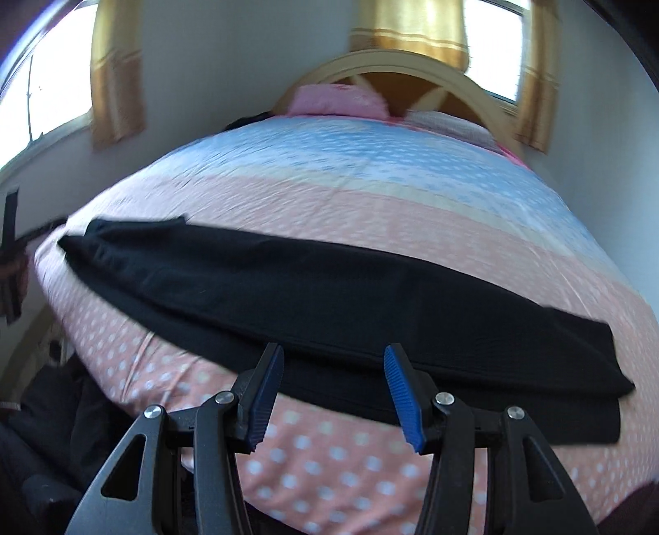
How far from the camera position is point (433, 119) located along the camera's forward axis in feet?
3.934

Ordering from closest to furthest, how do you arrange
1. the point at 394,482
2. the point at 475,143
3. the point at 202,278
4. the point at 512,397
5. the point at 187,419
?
the point at 187,419 → the point at 394,482 → the point at 512,397 → the point at 202,278 → the point at 475,143

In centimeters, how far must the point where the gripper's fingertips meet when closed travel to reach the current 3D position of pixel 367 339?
6.4

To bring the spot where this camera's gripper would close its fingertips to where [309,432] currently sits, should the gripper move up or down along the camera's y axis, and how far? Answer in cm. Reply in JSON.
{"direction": "down", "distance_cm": 6.3}

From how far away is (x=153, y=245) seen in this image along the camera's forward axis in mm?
279

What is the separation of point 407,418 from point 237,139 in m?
1.014

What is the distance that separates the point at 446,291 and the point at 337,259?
109 mm

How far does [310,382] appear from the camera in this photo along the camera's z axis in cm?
16.8

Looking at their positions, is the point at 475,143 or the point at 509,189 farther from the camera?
the point at 475,143

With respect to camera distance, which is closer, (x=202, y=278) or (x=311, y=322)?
(x=311, y=322)

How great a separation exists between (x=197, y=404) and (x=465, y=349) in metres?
0.212

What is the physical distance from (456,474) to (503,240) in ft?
1.334

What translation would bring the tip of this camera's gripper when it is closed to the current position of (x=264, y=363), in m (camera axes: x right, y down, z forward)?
(-0.029, -0.004, -0.031)

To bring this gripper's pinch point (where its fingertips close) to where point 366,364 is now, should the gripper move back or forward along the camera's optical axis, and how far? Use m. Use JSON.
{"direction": "forward", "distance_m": 0.045}

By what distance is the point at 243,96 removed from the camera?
1662 millimetres

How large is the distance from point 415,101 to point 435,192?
1.450m

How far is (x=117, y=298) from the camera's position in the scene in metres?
0.217

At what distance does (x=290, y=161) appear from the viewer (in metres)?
0.538

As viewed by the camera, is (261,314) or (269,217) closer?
(261,314)

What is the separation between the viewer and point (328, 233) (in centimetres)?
31.9

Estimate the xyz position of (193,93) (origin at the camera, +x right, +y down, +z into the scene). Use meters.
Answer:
(-1.071, -1.459, 1.303)

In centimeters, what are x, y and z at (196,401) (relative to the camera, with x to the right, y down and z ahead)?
(-10.2, 8.9, 15.4)

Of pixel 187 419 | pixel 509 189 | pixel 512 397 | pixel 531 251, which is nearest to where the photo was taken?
pixel 187 419

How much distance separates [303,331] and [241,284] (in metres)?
0.082

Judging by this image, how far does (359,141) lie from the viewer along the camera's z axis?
2.471 ft

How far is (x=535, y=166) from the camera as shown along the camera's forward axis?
127.6cm

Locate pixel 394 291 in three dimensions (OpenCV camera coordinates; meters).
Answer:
(0.055, 0.007, 0.221)
